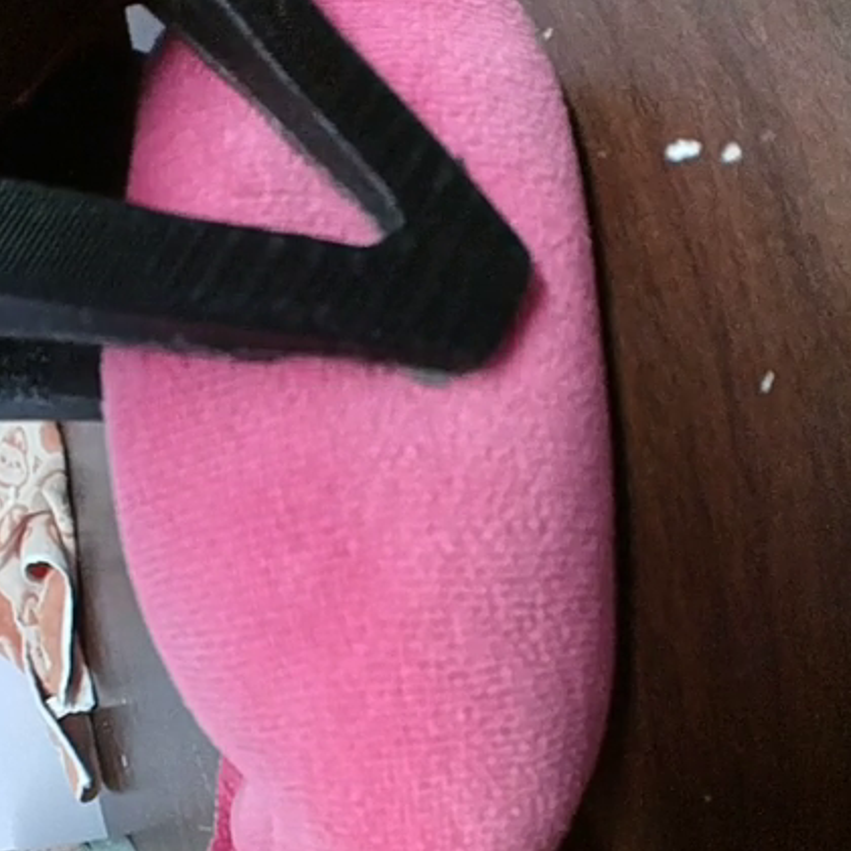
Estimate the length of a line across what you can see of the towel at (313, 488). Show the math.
Actual size ≈ 5.5 cm
Edge pixels: (118, 504), (609, 466)
Size in pixels = sqrt((609 - 118)^2 + (504 - 466)^2) = 492 px
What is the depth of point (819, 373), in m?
0.065
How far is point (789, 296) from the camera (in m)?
0.067
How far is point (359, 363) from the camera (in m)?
0.062
